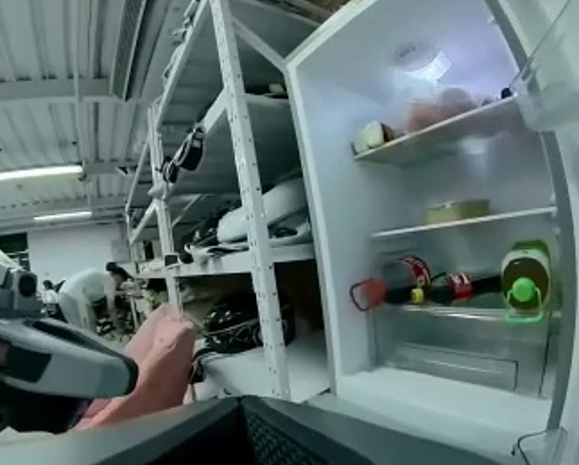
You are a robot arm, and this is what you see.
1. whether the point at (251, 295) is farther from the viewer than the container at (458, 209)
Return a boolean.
true
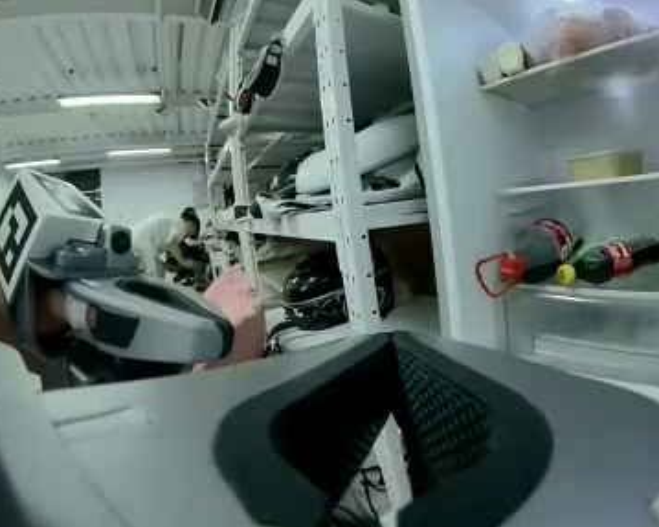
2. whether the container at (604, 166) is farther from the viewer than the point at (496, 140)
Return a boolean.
false
